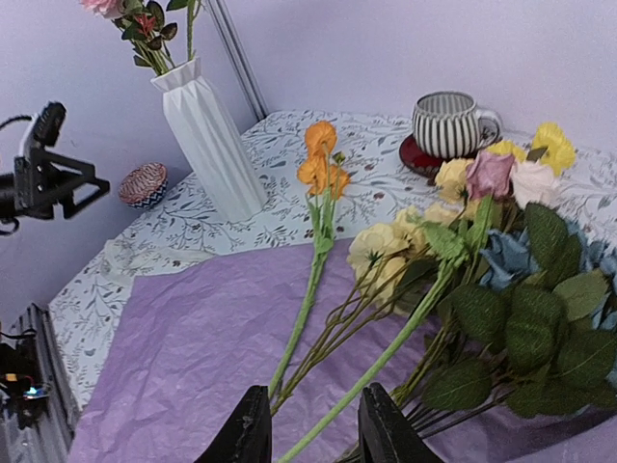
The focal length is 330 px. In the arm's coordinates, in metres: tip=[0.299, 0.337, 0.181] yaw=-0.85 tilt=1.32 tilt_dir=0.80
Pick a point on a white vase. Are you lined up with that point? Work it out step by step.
White vase: pixel (200, 121)
Where the gripper would land if it went straight down: below the image
Error right in the image ~ -0.138 m
Error up in the image ~ 0.340 m
Image right, in the arm's axes = (cos(yaw), sin(yaw)) = (cos(-0.85), sin(-0.85)) = (0.660, -0.751)
Image up, in the arm's axes = (-sin(yaw), cos(yaw)) = (0.751, 0.660)
Move = error right * image right + error up * image up = -0.138 * (0.660, -0.751) + 0.340 * (0.751, 0.660) = (0.164, 0.328) m
Target = tip + move = (0.299, 0.337) + (0.164, 0.328) = (0.463, 0.665) m
Distance to move = sqrt(0.164**2 + 0.328**2) = 0.367 m
Lined up (within 0.02 m)? 0.367 >= 0.02, so no
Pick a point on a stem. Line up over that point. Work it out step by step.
Stem: pixel (448, 267)
Where the gripper would land if it went straight down: below the image
Error right in the image ~ 0.083 m
Error up in the image ~ 0.137 m
Image right, in the arm's axes = (cos(yaw), sin(yaw)) = (cos(-0.85), sin(-0.85)) = (0.660, -0.751)
Image up, in the arm's axes = (-sin(yaw), cos(yaw)) = (0.751, 0.660)
Move = error right * image right + error up * image up = 0.083 * (0.660, -0.751) + 0.137 * (0.751, 0.660) = (0.158, 0.028) m
Target = tip + move = (0.299, 0.337) + (0.158, 0.028) = (0.457, 0.365) m
Distance to move = sqrt(0.158**2 + 0.028**2) = 0.160 m
Lined up to begin with (within 0.02 m)? 0.160 >= 0.02, so no
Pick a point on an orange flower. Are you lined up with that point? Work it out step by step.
Orange flower: pixel (320, 135)
Where the gripper would land if it went straight down: below the image
Error right in the image ~ -0.012 m
Error up in the image ~ 0.433 m
Image right, in the arm's axes = (cos(yaw), sin(yaw)) = (cos(-0.85), sin(-0.85)) = (0.660, -0.751)
Image up, in the arm's axes = (-sin(yaw), cos(yaw)) = (0.751, 0.660)
Move = error right * image right + error up * image up = -0.012 * (0.660, -0.751) + 0.433 * (0.751, 0.660) = (0.317, 0.295) m
Target = tip + move = (0.299, 0.337) + (0.317, 0.295) = (0.616, 0.632) m
Distance to move = sqrt(0.317**2 + 0.295**2) = 0.433 m
Lined up (within 0.02 m)? 0.433 >= 0.02, so no
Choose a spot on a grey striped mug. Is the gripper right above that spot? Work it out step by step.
Grey striped mug: pixel (448, 120)
Where the gripper would land if it went straight down: below the image
Error right in the image ~ 0.160 m
Error up in the image ~ 0.336 m
Image right, in the arm's axes = (cos(yaw), sin(yaw)) = (cos(-0.85), sin(-0.85)) = (0.660, -0.751)
Image up, in the arm's axes = (-sin(yaw), cos(yaw)) = (0.751, 0.660)
Move = error right * image right + error up * image up = 0.160 * (0.660, -0.751) + 0.336 * (0.751, 0.660) = (0.358, 0.102) m
Target = tip + move = (0.299, 0.337) + (0.358, 0.102) = (0.657, 0.439) m
Distance to move = sqrt(0.358**2 + 0.102**2) = 0.372 m
Lined up (within 0.02 m)? 0.372 >= 0.02, so no
